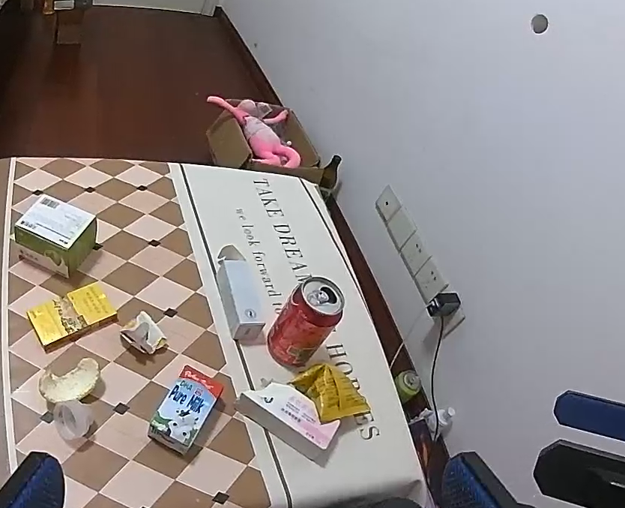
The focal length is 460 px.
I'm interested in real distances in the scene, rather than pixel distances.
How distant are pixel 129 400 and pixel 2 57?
77.84 inches

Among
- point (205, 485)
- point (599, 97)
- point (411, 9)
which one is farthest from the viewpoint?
point (411, 9)

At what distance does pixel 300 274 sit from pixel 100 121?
1217 mm

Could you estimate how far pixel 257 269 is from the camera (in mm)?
688

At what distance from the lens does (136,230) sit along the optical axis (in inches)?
25.36

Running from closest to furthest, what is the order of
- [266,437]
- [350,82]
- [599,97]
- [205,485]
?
[205,485], [266,437], [599,97], [350,82]

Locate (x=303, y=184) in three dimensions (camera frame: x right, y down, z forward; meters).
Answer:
(-0.016, -0.135, 0.881)

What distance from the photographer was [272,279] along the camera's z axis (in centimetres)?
68.4

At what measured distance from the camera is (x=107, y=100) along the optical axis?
163.0 centimetres

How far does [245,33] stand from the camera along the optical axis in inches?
89.28

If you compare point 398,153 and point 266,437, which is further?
point 398,153

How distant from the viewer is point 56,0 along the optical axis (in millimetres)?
1633

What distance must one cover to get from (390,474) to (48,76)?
1.926 m

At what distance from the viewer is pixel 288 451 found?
1.672ft

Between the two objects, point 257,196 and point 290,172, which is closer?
point 257,196

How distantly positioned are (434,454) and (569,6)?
107.3cm

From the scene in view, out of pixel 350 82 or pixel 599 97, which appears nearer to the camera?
pixel 599 97

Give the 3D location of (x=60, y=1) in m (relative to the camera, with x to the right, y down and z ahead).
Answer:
(-1.080, -1.212, 1.645)

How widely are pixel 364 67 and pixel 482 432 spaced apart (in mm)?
1111

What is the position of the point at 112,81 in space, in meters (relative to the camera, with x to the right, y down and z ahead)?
(-0.821, -0.766, 1.739)

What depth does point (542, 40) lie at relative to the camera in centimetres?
84.0

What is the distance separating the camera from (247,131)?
1.449 m

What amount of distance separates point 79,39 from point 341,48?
133.0cm
